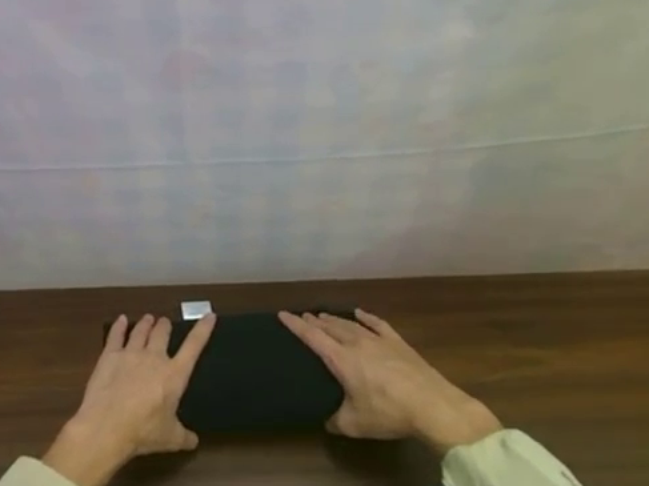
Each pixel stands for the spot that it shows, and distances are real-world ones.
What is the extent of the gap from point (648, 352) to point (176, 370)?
0.467 meters

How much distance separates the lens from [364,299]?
0.775 meters

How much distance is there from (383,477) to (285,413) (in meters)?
0.096

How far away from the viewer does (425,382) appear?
537mm

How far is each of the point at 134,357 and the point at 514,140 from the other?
14.90 inches

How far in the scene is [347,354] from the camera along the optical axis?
55.9 cm

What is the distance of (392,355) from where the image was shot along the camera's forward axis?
565 mm

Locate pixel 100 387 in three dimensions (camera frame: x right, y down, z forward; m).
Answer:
(-0.174, 0.129, 0.504)

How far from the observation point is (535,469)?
47.2cm

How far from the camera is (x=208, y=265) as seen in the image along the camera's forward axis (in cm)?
69.3

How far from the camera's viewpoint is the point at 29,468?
42.5 cm

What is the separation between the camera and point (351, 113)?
539mm

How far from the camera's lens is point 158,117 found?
0.507 metres

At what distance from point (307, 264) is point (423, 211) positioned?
0.446ft

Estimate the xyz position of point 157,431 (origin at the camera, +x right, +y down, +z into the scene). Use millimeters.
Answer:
(-127, 163, 503)

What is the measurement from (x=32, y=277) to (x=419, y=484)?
1.415ft

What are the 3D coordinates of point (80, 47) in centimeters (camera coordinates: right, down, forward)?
(-17.2, -15.8, 44.2)

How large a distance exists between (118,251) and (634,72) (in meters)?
0.469
